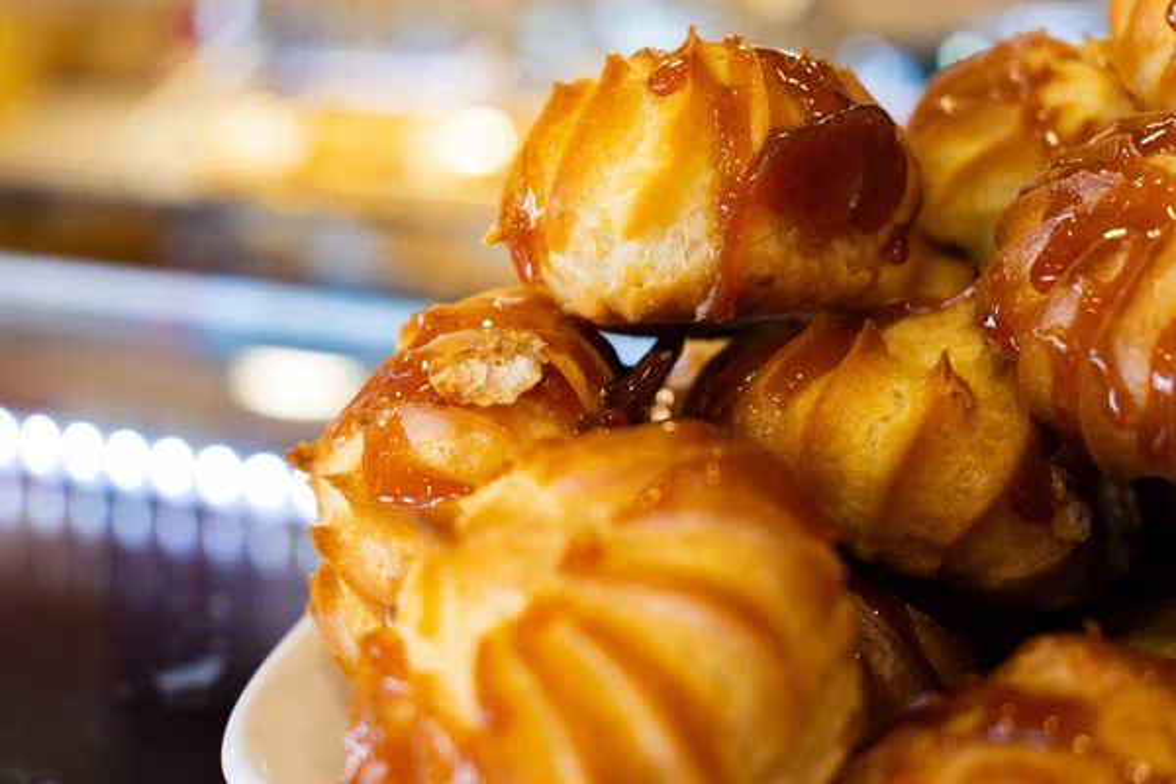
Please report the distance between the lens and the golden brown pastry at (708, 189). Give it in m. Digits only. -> 0.252
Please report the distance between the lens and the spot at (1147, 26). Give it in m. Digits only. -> 0.268
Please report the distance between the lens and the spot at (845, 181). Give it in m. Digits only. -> 0.258
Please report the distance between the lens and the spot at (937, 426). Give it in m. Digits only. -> 0.248
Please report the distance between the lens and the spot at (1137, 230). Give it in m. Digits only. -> 0.233
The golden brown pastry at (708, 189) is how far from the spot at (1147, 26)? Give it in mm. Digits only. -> 60
